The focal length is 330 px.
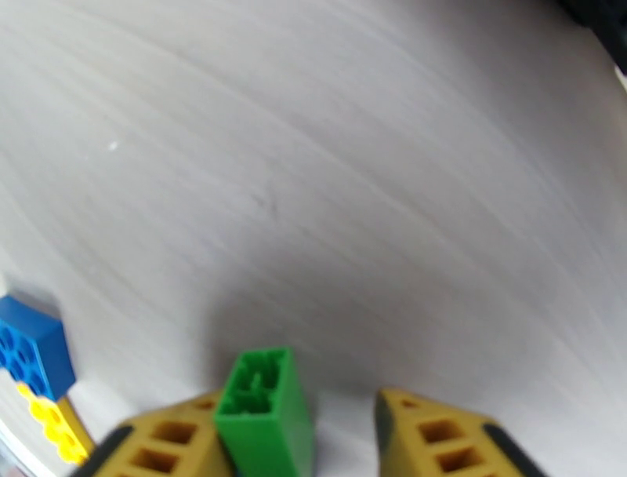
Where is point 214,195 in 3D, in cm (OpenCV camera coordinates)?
(-2.5, -1.2, 8.4)

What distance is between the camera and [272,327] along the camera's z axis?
9.1 cm

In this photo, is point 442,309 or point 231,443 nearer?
point 231,443

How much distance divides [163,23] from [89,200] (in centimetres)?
6.0

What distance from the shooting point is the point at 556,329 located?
0.087 m

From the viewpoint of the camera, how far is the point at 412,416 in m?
0.070

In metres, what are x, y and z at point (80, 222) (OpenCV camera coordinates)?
(-0.076, -0.006, 0.088)

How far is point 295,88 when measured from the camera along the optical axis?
7.7 centimetres

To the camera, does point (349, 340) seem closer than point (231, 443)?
No

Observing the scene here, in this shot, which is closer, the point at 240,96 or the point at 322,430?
the point at 240,96

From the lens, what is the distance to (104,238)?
0.291 ft

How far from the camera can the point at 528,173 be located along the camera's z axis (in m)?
0.077

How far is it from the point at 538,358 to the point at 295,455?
0.091 metres

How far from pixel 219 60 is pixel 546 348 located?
0.463 ft

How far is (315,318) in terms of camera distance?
9.0 cm

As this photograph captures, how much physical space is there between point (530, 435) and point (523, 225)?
0.102 metres

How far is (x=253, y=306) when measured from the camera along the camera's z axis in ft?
0.296

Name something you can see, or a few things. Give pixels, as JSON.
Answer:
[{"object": "small green lego", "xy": [263, 409]}]
